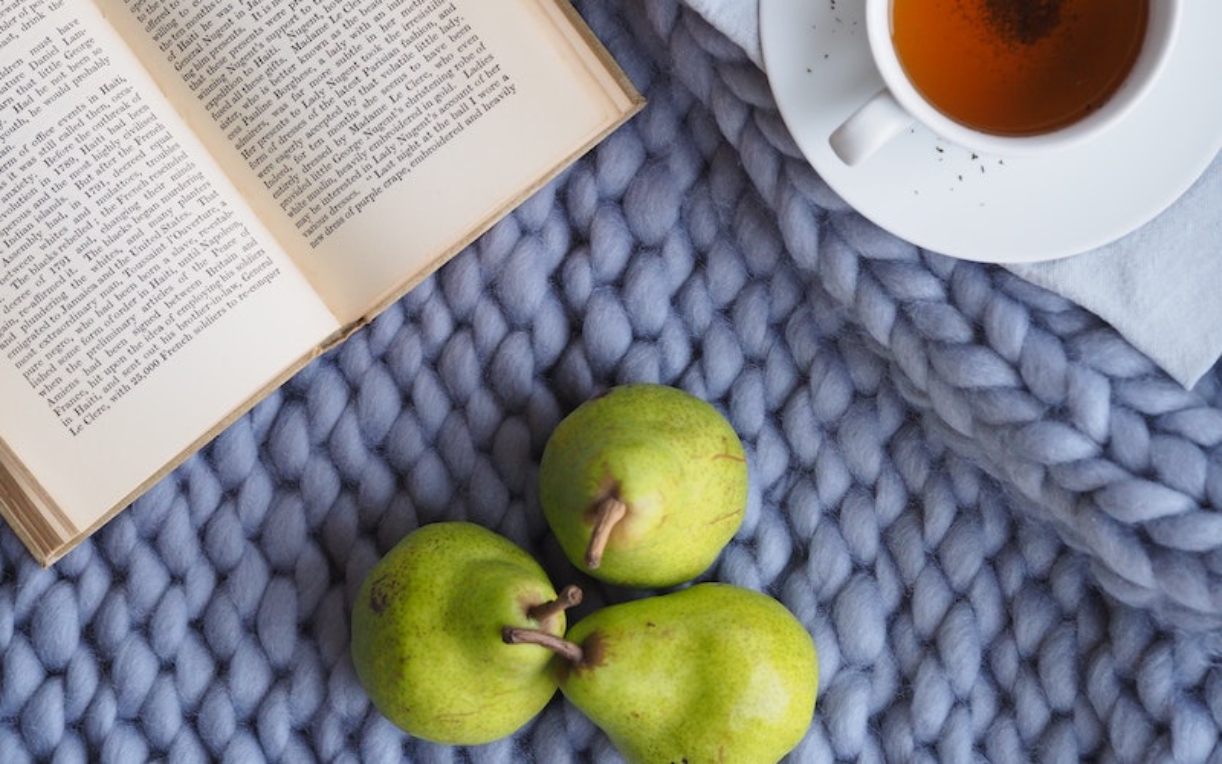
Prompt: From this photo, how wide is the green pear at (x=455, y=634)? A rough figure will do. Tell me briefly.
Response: Best guess: 7 cm.

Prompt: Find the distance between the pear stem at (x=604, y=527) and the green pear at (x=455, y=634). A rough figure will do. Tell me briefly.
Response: Around 6 cm.

